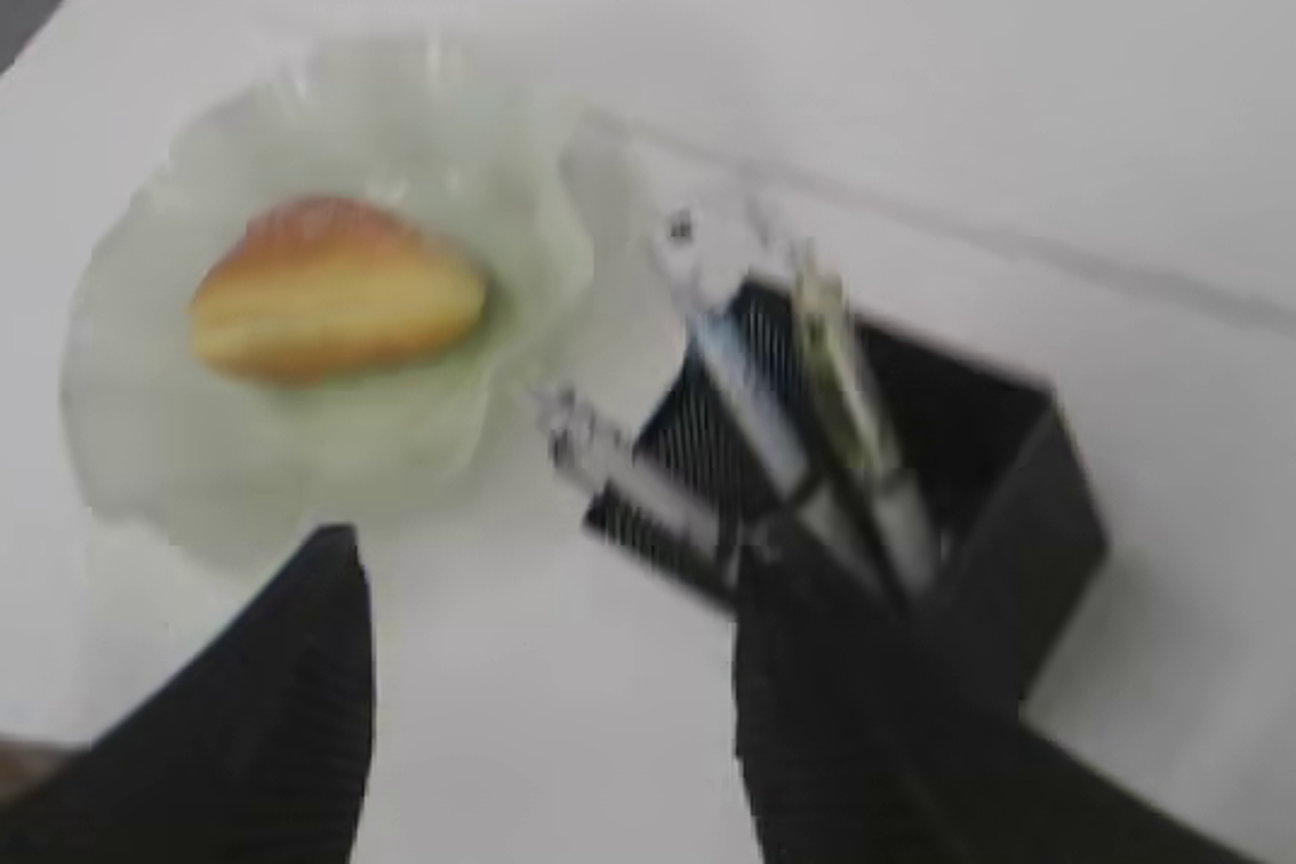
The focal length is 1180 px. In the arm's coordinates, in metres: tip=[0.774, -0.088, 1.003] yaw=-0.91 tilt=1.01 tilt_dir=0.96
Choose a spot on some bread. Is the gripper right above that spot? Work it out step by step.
Bread: at (341, 285)
Spot straight below the gripper: (909, 802)
Gap right in the image ≈ -0.152 m
Gap up in the image ≈ 0.165 m
Image right, in the arm's axes = (cos(yaw), sin(yaw)) = (cos(-0.91), sin(-0.91)) = (0.614, -0.790)
Image up, in the arm's axes = (-sin(yaw), cos(yaw)) = (0.790, 0.614)
Move = gap right × image right + gap up × image up = -0.152 × (0.614, -0.790) + 0.165 × (0.790, 0.614) = (0.037, 0.221) m
New position = tip + move = (0.774, -0.088) + (0.037, 0.221) = (0.811, 0.133) m
Distance to move = √(0.037² + 0.221²) = 0.224 m
Lined up (within 0.02 m)? 0.224 ≥ 0.02, so no
